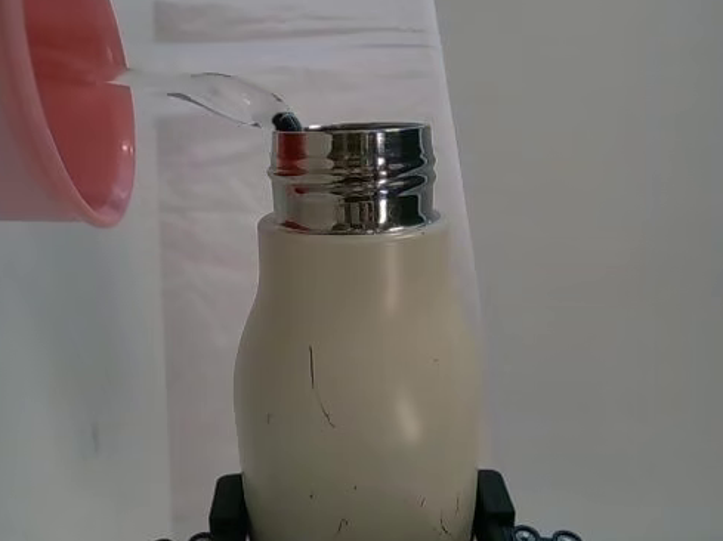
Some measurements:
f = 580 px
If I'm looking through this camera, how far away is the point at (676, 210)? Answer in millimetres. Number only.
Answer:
823
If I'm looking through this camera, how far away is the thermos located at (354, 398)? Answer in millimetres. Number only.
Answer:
140
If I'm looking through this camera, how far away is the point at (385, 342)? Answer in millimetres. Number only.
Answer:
140
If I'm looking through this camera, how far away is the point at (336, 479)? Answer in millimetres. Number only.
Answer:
142
